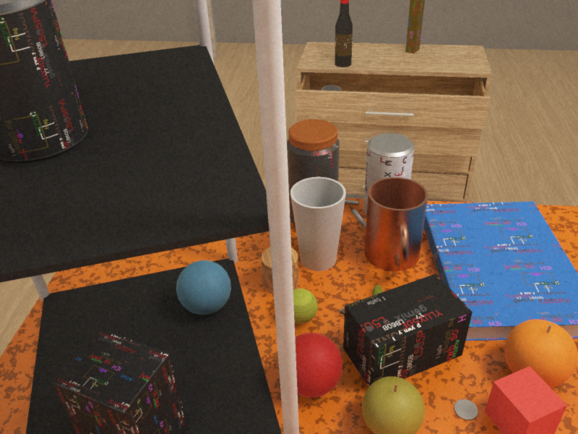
The distance between the camera and the coin located at <465, 409> comes out to 57.2 cm.
The z-distance from the camera to the cup located at <318, 220> is 69.0 cm.
The depth of the spot at pixel <126, 201> is 35.9 cm.
Comparing how far the spot at pixel <65, 281> and the ball located at <304, 306> are from the camera, the nearer is the ball located at <304, 306>.
